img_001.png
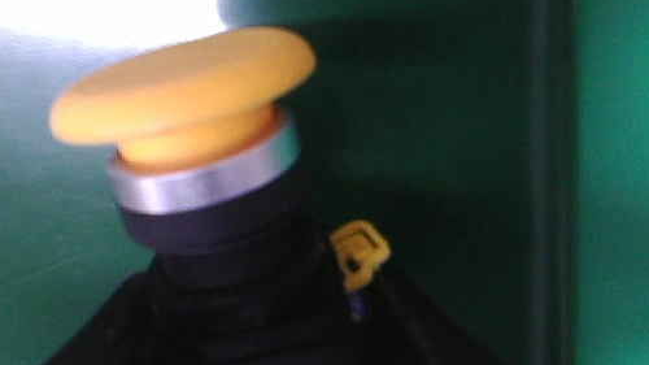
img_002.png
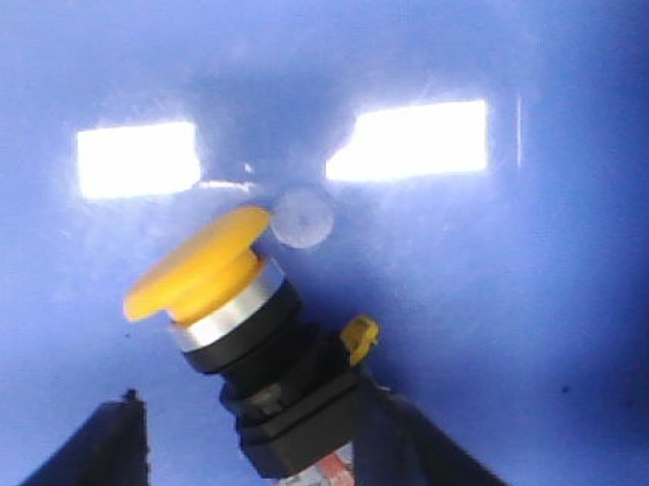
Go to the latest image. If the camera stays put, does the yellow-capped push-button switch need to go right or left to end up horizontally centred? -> right
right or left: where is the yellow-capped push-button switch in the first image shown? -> left
